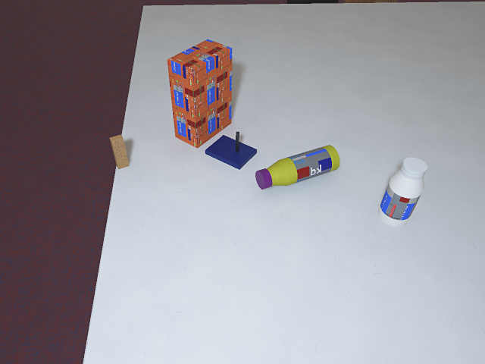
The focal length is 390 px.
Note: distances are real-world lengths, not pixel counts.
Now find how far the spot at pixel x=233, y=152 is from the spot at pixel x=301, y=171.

Approx. 0.127 metres.

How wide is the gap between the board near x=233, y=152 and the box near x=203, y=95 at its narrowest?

Approx. 0.017 metres.

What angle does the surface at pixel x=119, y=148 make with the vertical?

Approx. 0 degrees.

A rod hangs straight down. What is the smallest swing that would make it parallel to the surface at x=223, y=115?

Approx. 0 degrees.

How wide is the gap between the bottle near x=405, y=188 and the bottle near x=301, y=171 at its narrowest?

Approx. 0.088 metres.

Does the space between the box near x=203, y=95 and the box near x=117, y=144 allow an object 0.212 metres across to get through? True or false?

False.

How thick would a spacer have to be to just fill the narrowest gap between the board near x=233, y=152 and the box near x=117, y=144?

Approx. 0.126 metres.

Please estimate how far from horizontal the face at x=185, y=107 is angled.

Approx. 90 degrees.

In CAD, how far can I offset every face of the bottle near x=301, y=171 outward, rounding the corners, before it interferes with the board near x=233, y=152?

Approx. 0.042 metres.

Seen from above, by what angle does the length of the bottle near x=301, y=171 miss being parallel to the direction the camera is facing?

Approx. 62 degrees.

